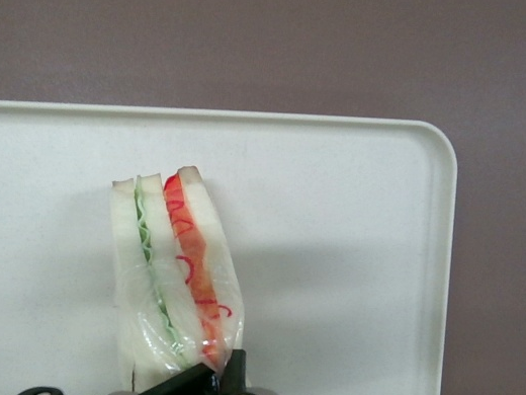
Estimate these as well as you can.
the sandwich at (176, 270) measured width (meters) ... 0.05
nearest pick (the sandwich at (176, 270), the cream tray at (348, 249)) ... sandwich
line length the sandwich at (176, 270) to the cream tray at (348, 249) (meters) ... 0.14
